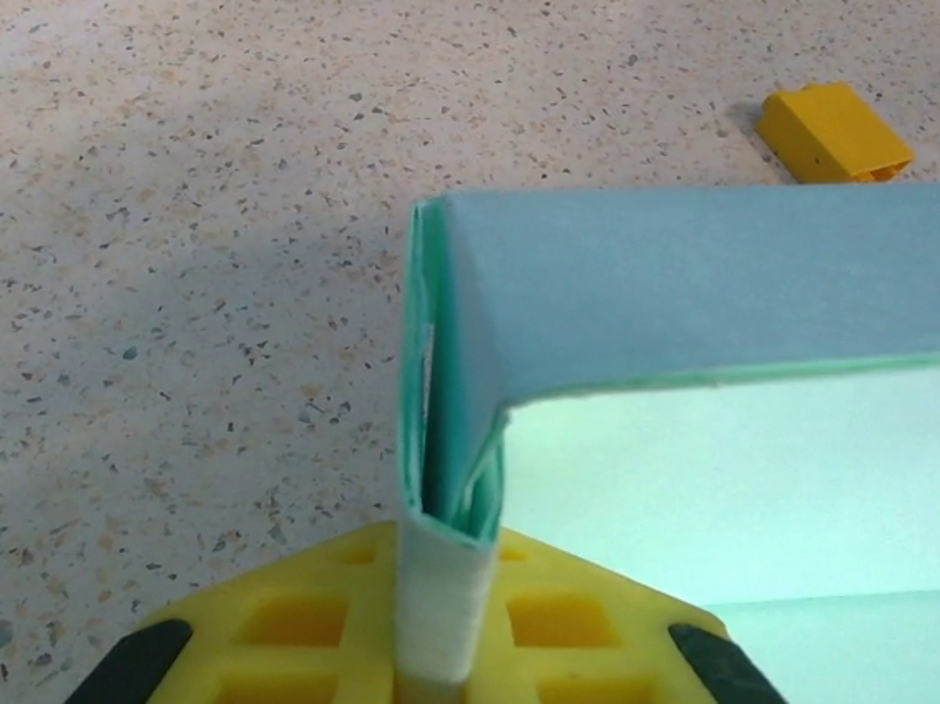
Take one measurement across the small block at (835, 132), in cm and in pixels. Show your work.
True span ≈ 3.7 cm
Endpoints: (792, 175), (866, 104)
Span in pixels = √((866 - 792)² + (175 - 104)²) = 103 px
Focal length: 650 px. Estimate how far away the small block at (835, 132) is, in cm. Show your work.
Depth = focal length · true span / span in pixels = 650 · 3.7 / 103 = 23.3 cm
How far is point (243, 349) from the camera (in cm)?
16.1
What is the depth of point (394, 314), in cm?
17.3
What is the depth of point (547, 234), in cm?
6.1
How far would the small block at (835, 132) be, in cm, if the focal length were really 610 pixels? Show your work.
Depth = focal length · true span / span in pixels = 610 · 3.7 / 103 = 21.9 cm
